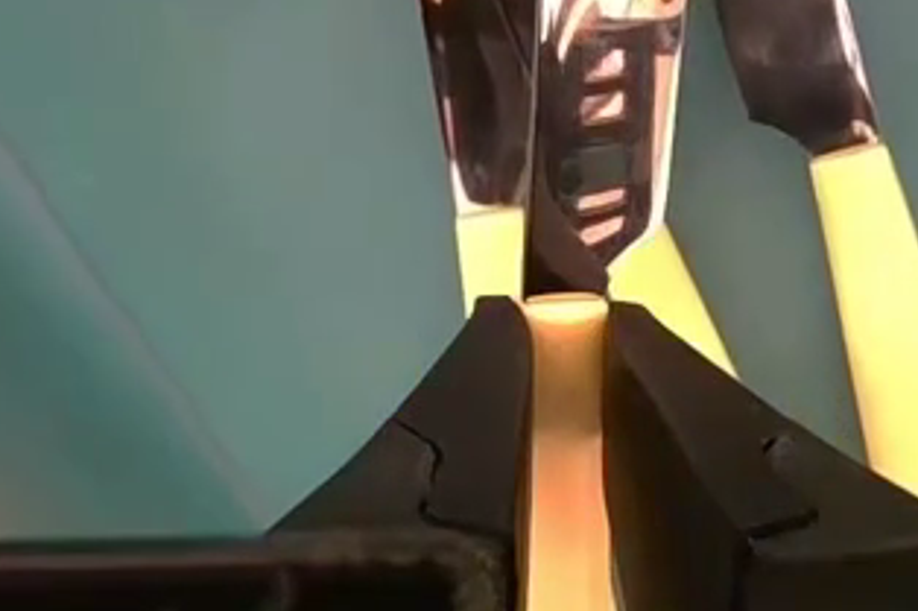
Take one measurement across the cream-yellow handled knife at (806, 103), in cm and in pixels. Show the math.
Actual size ≈ 1.5 cm
Endpoints: (754, 119), (866, 86)
Size in pixels = √((866 − 754)² + (119 − 86)²) = 117 px
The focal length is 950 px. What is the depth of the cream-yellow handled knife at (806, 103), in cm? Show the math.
Depth = focal length × actual size ÷ size in pixels = 950 × 1.5 ÷ 117 = 12.2 cm
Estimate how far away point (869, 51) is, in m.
0.129
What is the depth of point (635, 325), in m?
0.097
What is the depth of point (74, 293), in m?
0.164
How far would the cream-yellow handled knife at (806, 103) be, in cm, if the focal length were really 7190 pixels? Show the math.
Depth = focal length × actual size ÷ size in pixels = 7190 × 1.5 ÷ 117 = 92.2 cm
